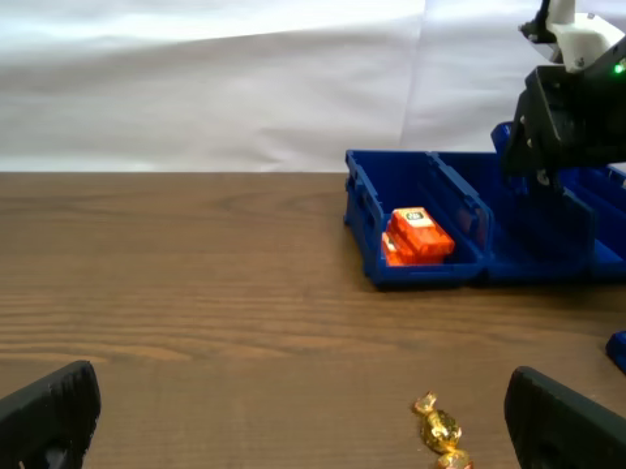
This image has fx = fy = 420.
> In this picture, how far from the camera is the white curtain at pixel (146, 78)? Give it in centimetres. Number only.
52.3
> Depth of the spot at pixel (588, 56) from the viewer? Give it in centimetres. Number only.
31.4
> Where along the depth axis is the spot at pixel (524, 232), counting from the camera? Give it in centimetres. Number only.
46.4
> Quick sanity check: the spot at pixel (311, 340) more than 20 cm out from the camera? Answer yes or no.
yes
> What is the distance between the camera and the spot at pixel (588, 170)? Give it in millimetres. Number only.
494
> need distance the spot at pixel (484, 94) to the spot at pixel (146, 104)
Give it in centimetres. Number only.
45.1
